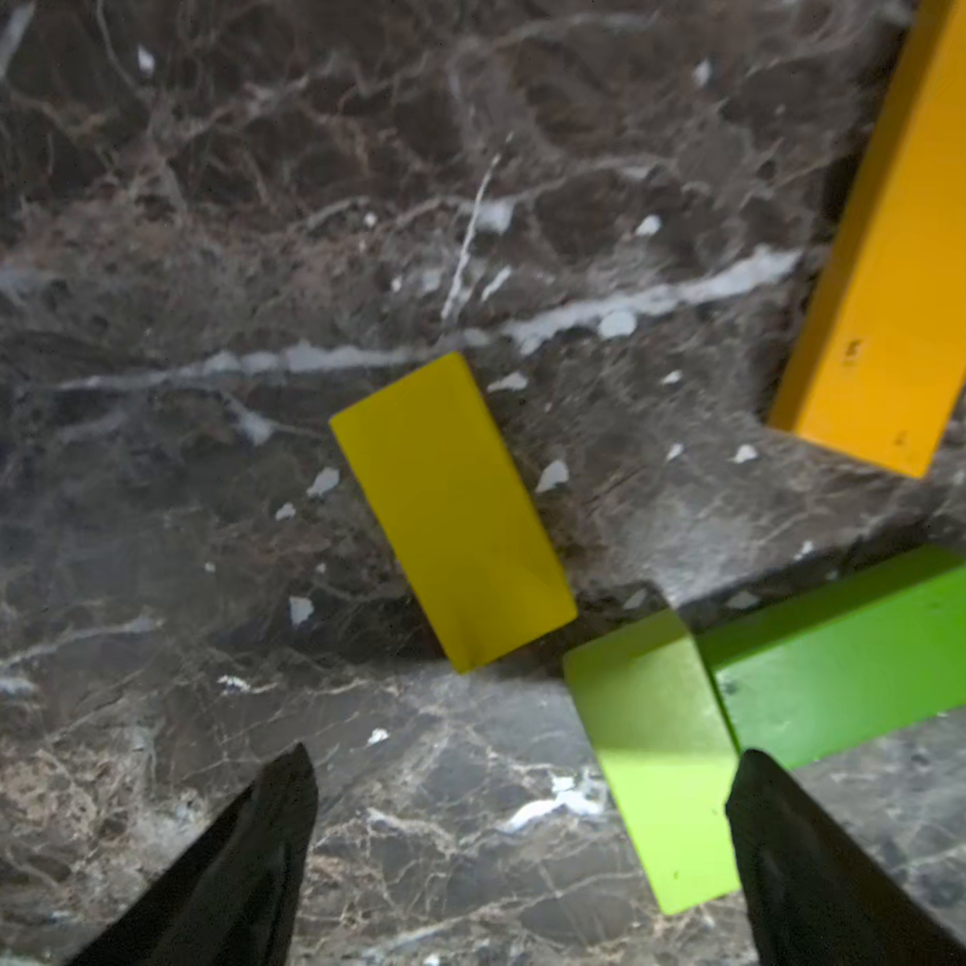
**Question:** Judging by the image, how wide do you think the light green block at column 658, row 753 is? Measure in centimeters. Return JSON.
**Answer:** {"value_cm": 2.9}

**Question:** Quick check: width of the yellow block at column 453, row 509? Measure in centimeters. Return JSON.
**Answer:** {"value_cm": 3.1}

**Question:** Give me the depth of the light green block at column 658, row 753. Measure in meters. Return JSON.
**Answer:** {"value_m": 0.122}

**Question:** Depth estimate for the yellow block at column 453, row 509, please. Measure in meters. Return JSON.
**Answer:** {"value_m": 0.115}

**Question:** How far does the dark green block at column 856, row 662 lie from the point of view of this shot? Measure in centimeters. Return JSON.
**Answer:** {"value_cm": 11.8}

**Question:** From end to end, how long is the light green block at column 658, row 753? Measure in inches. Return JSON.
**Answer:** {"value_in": 2.5}

